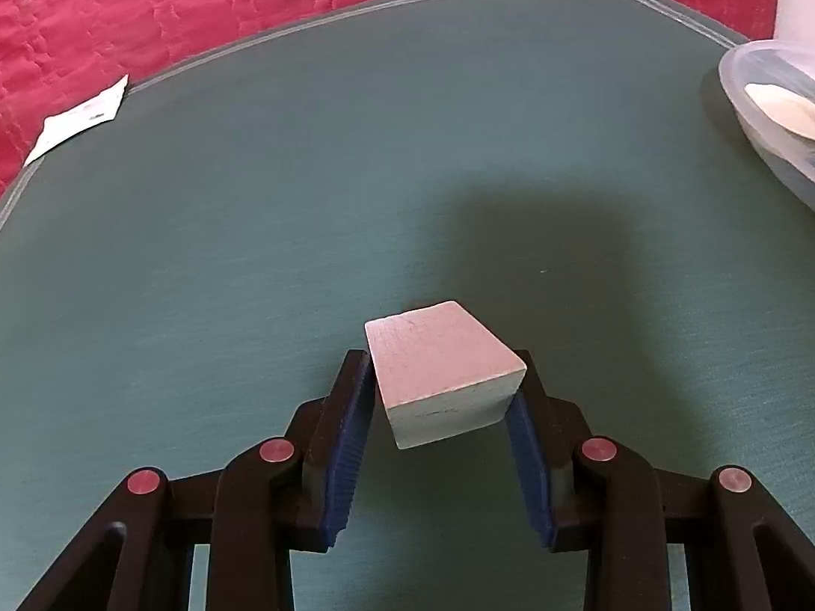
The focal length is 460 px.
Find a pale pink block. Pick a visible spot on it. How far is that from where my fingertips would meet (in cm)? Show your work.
Where the fingertips would meet: at (441, 362), depth ≈ 13.1 cm
Pale pink block: at (445, 372), depth ≈ 9.9 cm
Forward = object depth − fingertip depth = 9.9 − 13.1 = -3.2 cm
Right of the fingertips ≈ 0.1 cm
Down from the fingertips ≈ -0.6 cm
Total distance = √(forward² + right² + down²) = √((-3.2)² + 0.1² + (-0.6)²) = 3.3 cm
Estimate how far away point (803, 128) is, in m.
0.194
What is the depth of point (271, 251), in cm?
21.2
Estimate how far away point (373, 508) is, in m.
0.125
